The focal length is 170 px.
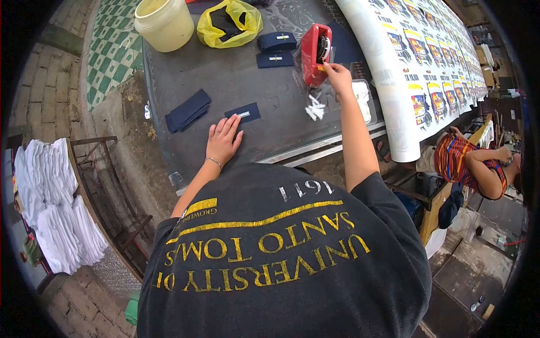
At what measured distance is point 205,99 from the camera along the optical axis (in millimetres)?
475

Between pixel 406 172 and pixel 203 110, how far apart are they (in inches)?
78.70

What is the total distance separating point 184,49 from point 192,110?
235 mm

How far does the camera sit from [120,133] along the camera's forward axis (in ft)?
3.487

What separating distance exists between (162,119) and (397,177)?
1.925 meters

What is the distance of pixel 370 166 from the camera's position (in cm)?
32.4

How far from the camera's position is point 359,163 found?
1.100 feet

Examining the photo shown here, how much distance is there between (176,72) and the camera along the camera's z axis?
445 millimetres

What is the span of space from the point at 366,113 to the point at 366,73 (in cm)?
17.7

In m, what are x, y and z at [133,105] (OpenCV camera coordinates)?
(-1.178, -0.525, 1.061)

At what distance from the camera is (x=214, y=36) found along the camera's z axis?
14.65 inches

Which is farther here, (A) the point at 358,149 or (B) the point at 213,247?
(A) the point at 358,149

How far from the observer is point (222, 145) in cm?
47.7

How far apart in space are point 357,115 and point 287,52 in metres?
0.333

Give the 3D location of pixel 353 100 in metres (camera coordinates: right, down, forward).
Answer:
(0.197, -0.157, 0.359)

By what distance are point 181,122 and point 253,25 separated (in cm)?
36.8

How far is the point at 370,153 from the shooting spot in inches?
13.00

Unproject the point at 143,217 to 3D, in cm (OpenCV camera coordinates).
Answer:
(-109.9, 43.3, 113.8)

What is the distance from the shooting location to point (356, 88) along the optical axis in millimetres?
513
